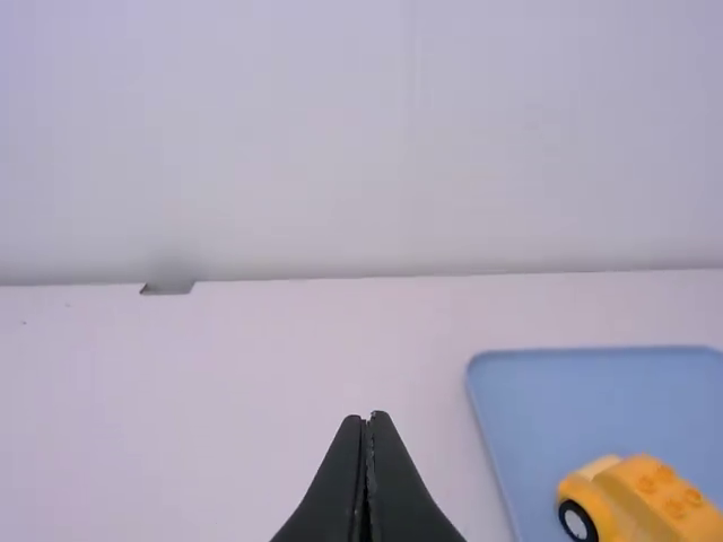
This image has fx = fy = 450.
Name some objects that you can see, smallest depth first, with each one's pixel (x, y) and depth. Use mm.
yellow toy car: [637, 498]; 246 mm
blue tray: [542, 416]; 371 mm

